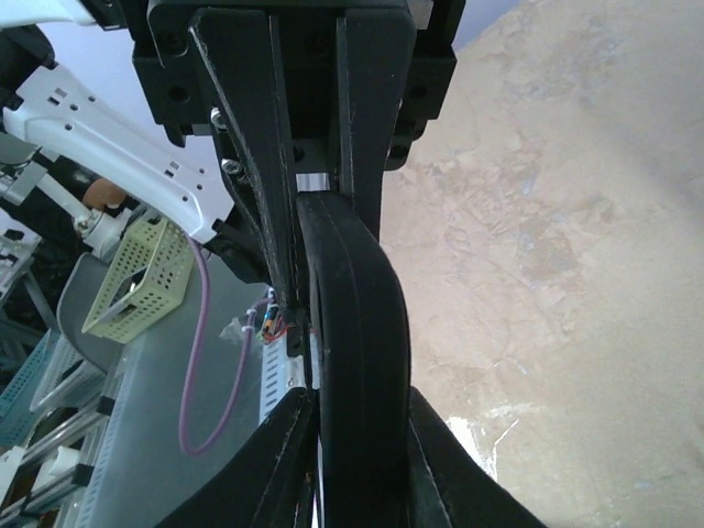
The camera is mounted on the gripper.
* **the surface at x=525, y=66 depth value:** 20 in
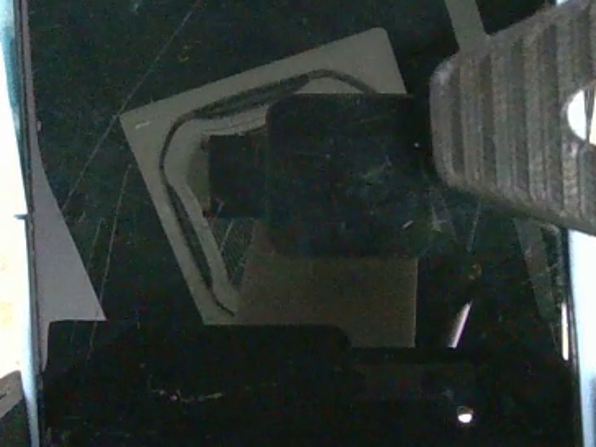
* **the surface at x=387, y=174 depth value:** 4 in
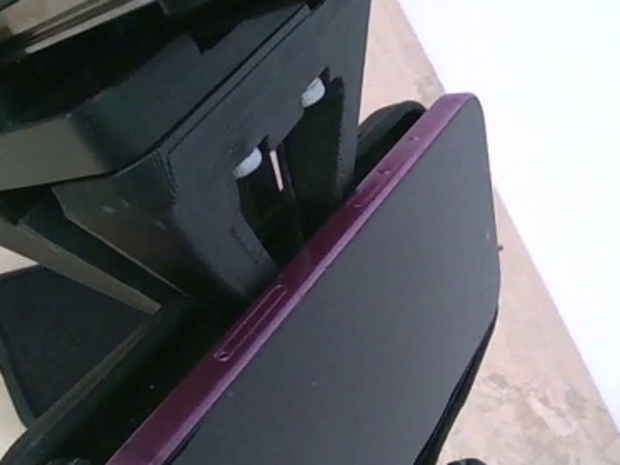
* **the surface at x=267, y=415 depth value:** 4 in
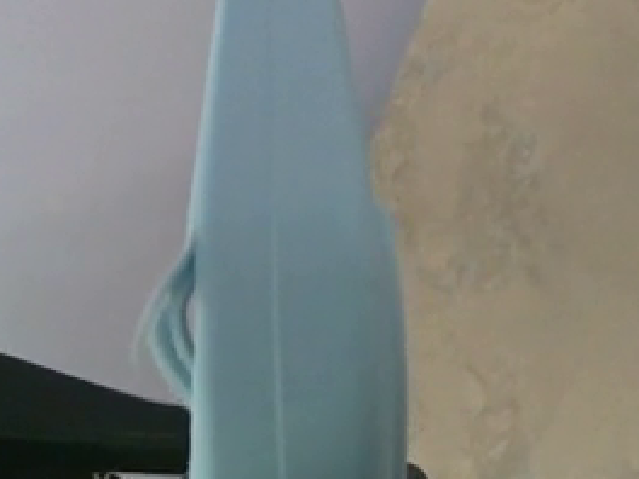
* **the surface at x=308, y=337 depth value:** 3 in
